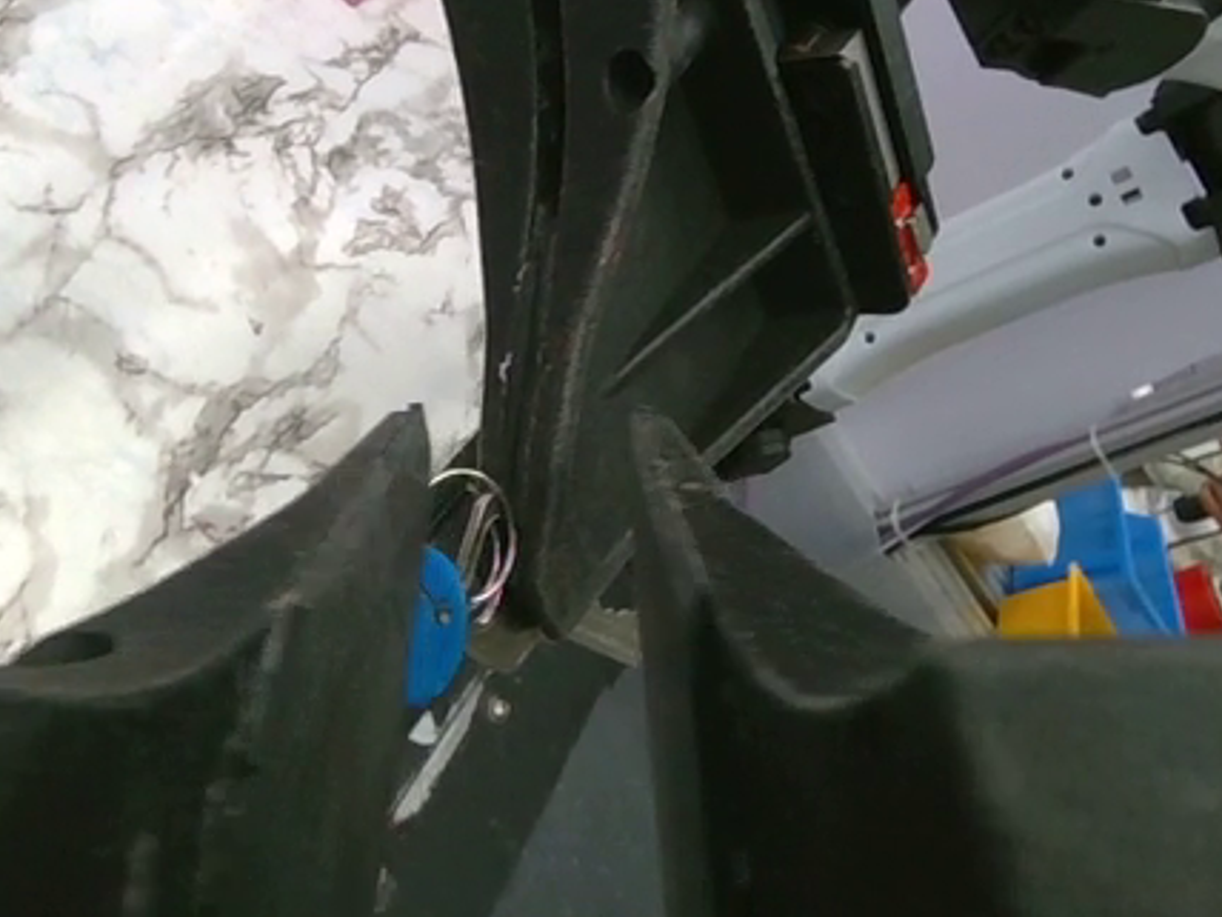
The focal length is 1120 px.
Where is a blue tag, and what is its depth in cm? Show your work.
Position in the image: (438, 644)
Edges: (430, 703), (452, 562)
Size in pixels = sqrt((452 - 430)**2 + (703 - 562)**2) = 143 px
Physical size ~ 1.8 cm
Depth = focal length * physical size / size in pixels = 1120 * 1.8 / 143 = 14.1 cm
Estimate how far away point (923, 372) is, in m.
0.877
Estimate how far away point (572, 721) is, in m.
0.543
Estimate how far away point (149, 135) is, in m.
0.500
